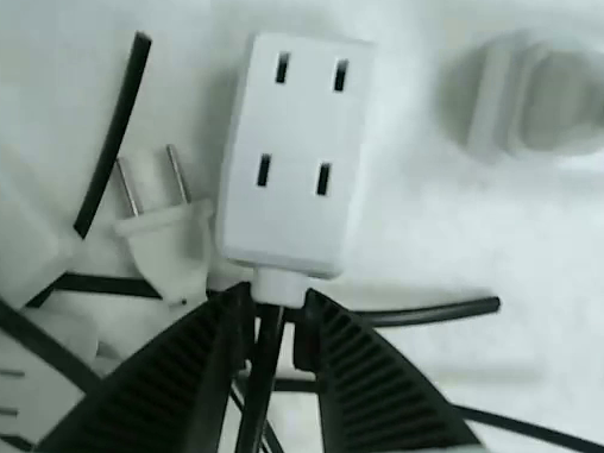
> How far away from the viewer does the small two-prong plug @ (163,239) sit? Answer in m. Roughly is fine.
about 0.13 m
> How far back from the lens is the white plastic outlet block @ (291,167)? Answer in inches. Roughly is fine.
about 5 in
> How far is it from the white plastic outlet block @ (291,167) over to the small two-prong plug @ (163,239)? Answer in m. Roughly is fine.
about 0.04 m
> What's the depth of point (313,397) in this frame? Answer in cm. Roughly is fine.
about 15 cm
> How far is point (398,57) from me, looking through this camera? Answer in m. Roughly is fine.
about 0.13 m
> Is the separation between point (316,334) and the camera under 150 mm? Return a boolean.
true
